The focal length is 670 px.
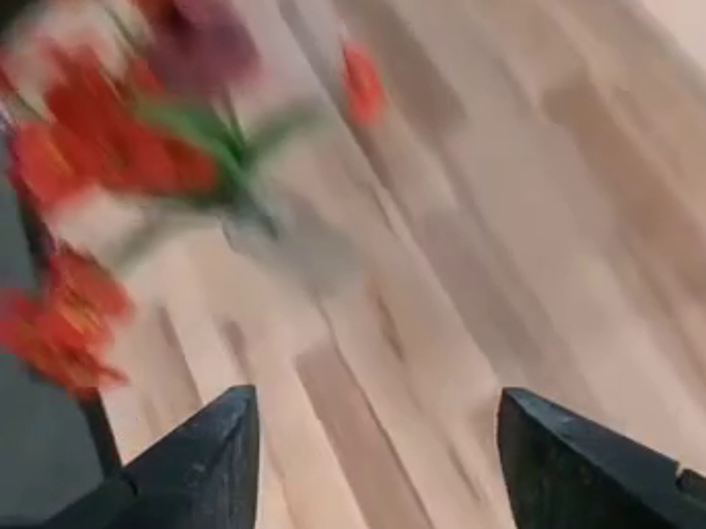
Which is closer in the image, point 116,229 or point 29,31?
point 116,229

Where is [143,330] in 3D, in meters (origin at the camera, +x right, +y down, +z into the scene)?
(-0.191, 0.060, 0.595)

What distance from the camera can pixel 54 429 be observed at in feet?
5.474

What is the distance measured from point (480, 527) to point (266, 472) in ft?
0.554

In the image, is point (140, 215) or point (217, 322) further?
point (140, 215)

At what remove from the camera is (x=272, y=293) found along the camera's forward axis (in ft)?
1.823

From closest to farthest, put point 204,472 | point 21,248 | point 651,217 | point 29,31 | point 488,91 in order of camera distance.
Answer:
point 204,472, point 651,217, point 488,91, point 29,31, point 21,248

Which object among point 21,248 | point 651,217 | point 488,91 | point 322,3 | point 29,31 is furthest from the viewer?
point 21,248

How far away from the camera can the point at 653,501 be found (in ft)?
0.220

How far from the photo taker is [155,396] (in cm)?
57.1

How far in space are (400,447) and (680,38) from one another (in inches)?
13.89

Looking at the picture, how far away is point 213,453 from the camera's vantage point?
78mm

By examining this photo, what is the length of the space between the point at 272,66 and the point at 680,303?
0.399m

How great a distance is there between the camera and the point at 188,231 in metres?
0.607

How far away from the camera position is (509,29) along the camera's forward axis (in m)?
0.540

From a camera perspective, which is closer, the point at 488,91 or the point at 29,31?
the point at 488,91

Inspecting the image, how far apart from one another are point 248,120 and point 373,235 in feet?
0.582

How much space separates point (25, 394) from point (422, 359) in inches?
62.54

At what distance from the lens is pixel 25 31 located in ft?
2.556

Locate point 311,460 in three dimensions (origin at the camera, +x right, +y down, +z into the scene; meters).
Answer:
(-0.032, 0.150, 0.502)

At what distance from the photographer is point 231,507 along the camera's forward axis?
0.273ft

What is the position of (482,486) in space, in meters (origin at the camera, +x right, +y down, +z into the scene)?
(0.088, 0.152, 0.451)

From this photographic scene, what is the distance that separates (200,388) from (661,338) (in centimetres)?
35.5
